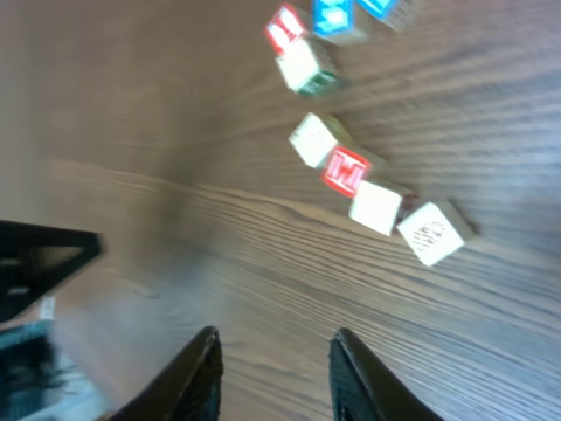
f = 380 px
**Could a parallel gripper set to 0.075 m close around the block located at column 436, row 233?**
yes

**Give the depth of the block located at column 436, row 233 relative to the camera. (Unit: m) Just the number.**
0.231

